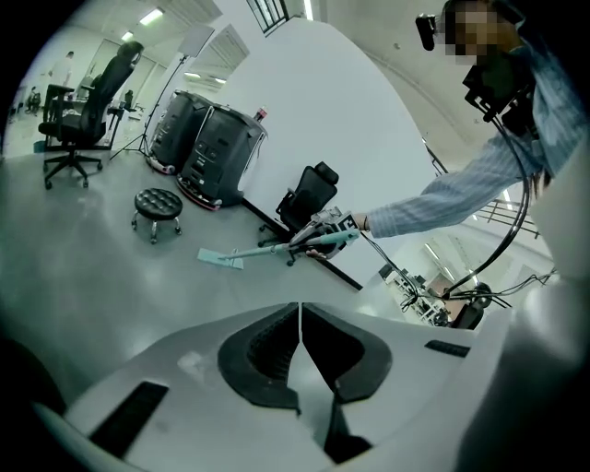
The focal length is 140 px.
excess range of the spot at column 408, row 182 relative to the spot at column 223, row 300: 0.846 meters
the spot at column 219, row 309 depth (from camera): 0.696 meters
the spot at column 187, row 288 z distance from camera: 0.657 meters
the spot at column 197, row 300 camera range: 0.648 meters
